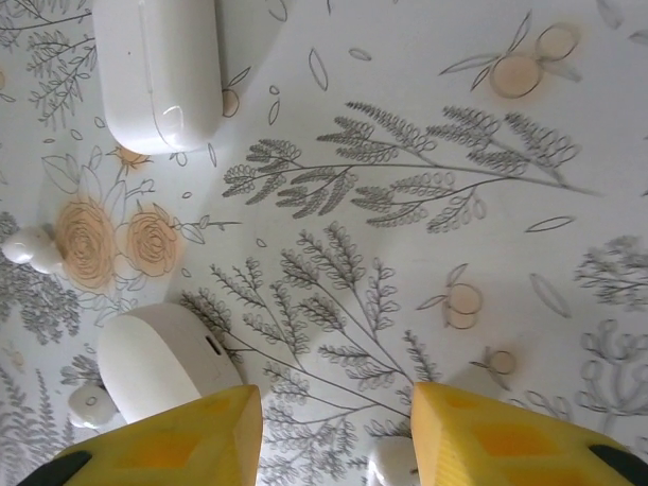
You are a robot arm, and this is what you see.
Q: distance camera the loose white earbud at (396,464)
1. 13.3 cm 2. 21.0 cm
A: 1
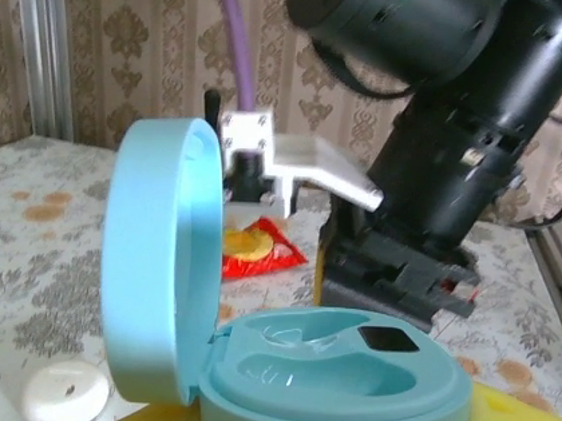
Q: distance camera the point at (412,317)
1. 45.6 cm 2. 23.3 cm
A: 2
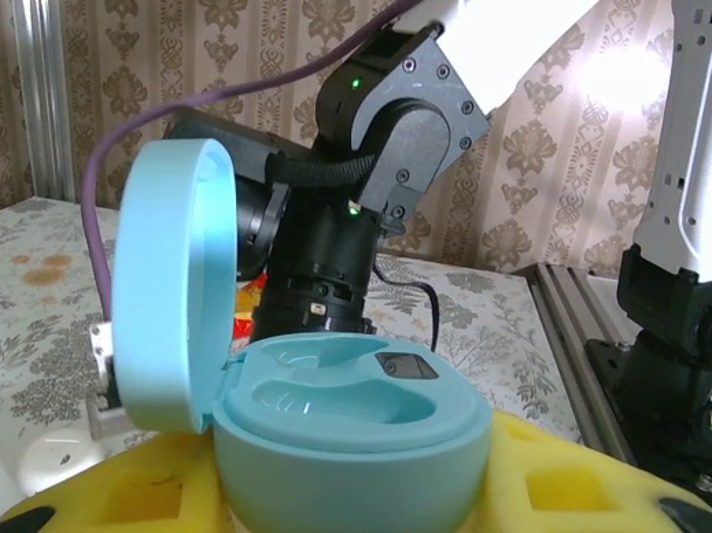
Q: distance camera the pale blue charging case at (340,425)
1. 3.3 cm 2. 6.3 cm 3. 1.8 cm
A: 2
